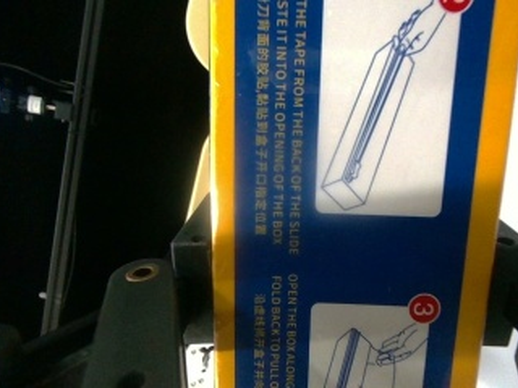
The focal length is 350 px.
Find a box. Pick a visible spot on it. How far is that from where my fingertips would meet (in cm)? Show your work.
Where the fingertips would meet: at (326, 214), depth ~ 11.2 cm
Box: at (363, 86), depth ~ 6.5 cm
Ahead = object depth - fingertip depth = 6.5 - 11.2 = -4.7 cm
Right of the fingertips ~ 0.3 cm
Down from the fingertips ~ -2.6 cm
Total distance = sqrt(ahead**2 + right**2 + down**2) = sqrt((-4.7)**2 + 0.3**2 + (-2.6)**2) = 5.4 cm
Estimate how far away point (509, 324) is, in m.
0.08
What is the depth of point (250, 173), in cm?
6.9
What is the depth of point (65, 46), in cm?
87.8
